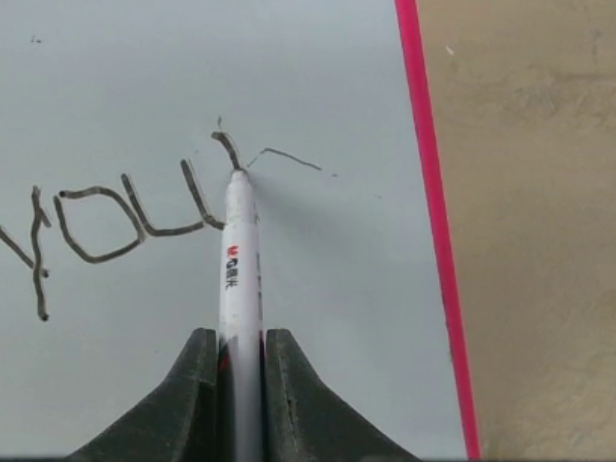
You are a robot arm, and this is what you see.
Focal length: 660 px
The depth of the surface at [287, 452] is 8 cm.
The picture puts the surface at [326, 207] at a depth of 21 cm.
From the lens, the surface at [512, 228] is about 39 cm away.
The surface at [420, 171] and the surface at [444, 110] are 23 cm apart.
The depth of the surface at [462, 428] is 27 cm.
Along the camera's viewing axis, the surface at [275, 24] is 18 cm out.
